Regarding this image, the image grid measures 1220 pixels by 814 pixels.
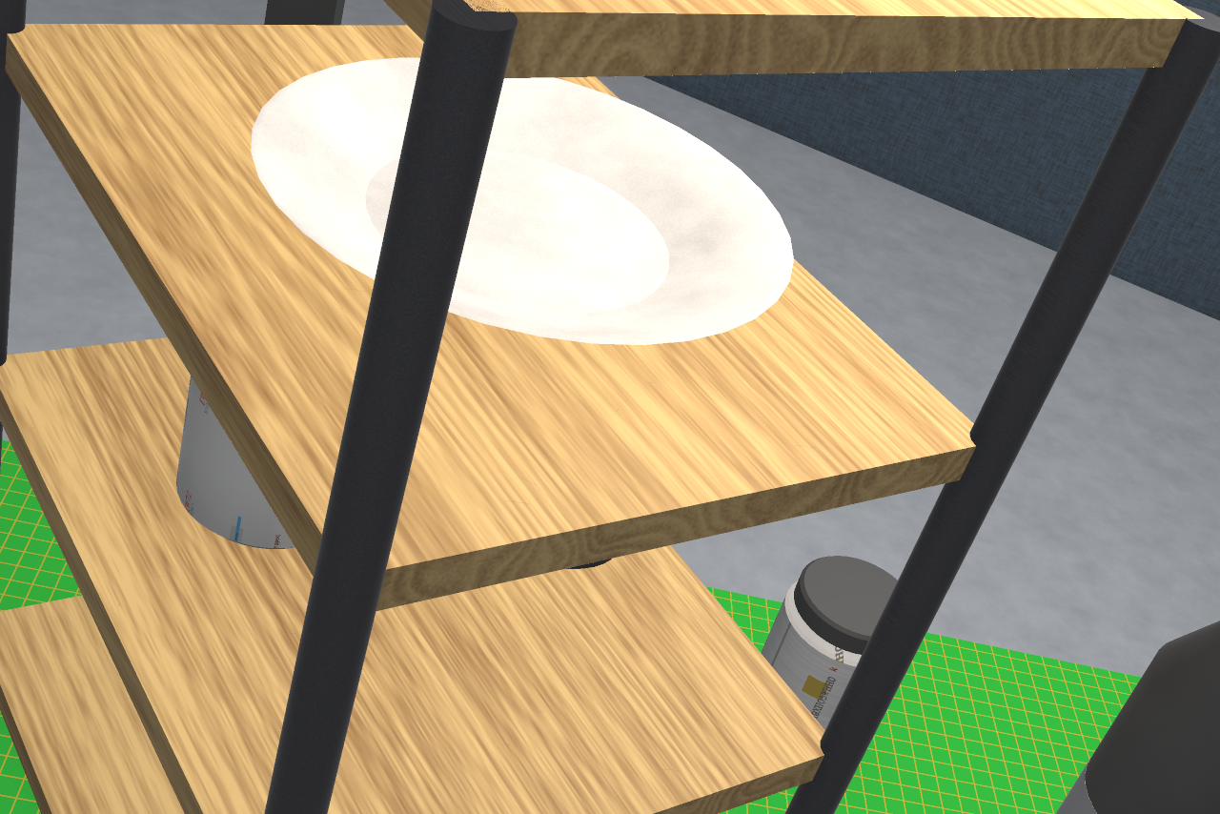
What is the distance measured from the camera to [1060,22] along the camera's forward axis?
48.2cm

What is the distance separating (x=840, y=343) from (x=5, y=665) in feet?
1.634

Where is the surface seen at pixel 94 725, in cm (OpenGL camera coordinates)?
(-27.3, -16.9, -84.3)

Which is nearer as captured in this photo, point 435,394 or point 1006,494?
point 435,394

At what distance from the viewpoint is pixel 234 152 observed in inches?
25.53

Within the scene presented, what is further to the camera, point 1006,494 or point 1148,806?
point 1006,494

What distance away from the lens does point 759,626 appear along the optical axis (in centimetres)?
107.5

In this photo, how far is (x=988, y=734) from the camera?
1.048m

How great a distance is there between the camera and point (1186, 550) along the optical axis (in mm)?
2495

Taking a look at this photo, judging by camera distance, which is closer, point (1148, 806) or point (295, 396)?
point (295, 396)

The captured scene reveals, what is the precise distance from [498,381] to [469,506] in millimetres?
73

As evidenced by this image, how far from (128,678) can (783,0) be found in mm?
402

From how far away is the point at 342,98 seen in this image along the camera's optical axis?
0.673 metres

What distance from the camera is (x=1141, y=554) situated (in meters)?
2.454

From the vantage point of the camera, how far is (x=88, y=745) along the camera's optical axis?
0.832 m

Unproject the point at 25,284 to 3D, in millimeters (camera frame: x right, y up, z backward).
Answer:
(-832, 174, -2268)

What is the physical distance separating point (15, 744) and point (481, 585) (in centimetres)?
45.0
